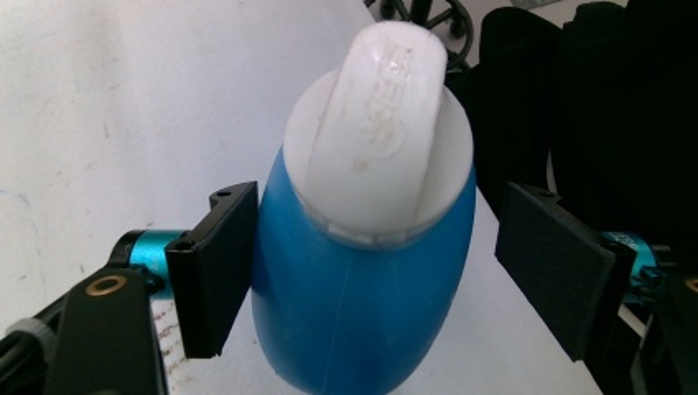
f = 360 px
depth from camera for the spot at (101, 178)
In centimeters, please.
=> roughly 26.3 cm
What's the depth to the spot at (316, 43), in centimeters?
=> roughly 30.1 cm
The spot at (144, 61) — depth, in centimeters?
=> roughly 29.7 cm
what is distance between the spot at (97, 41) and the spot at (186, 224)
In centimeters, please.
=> roughly 19.0 cm
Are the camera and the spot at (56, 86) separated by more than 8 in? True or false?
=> true
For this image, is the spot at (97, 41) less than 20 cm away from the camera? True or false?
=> false
